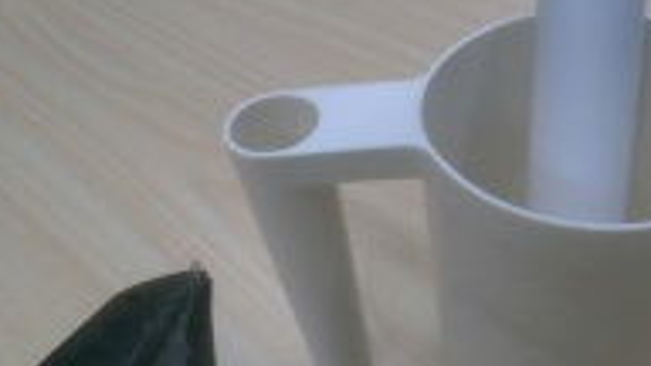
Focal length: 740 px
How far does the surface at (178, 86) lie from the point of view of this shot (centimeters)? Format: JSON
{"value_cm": 35.9}

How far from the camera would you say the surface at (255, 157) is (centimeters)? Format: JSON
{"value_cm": 15.6}

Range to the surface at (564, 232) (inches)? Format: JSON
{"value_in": 5.1}

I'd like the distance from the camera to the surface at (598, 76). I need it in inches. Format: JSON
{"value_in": 6.3}

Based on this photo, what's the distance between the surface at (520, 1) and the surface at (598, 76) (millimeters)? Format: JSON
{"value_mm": 224}

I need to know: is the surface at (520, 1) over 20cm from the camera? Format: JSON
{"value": true}

